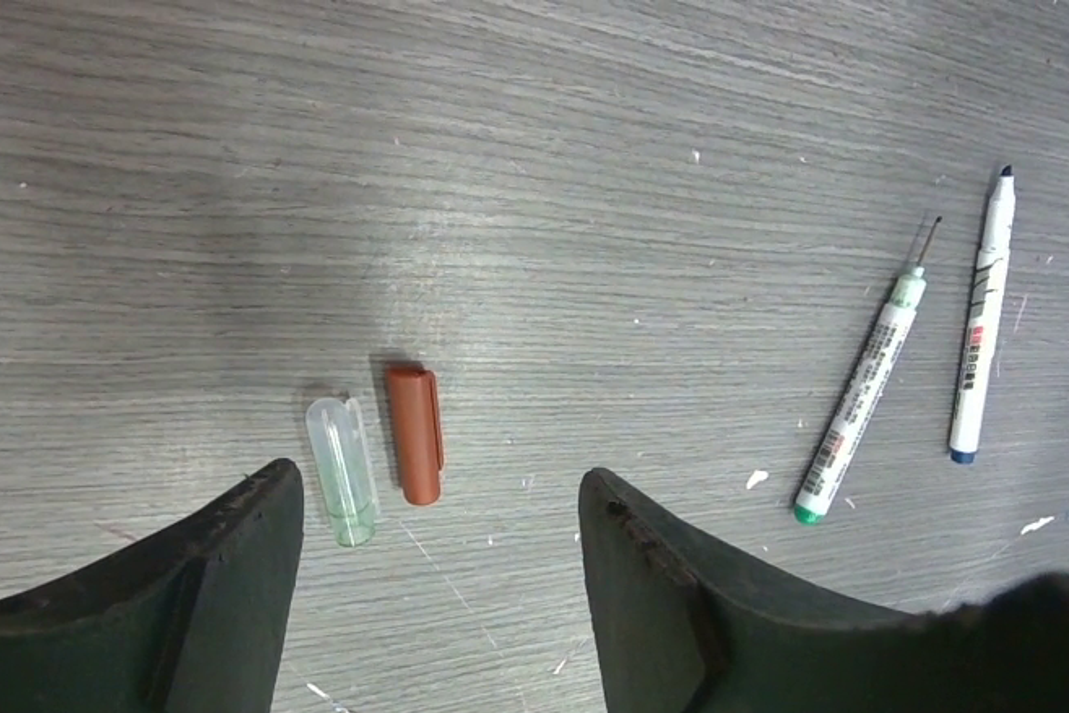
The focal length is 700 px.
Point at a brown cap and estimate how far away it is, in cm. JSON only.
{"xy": [413, 398], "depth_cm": 19.1}
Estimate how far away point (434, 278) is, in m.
0.192
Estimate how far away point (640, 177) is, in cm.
20.7
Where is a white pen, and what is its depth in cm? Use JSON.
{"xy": [993, 259], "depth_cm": 27.3}
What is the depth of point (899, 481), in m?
0.314
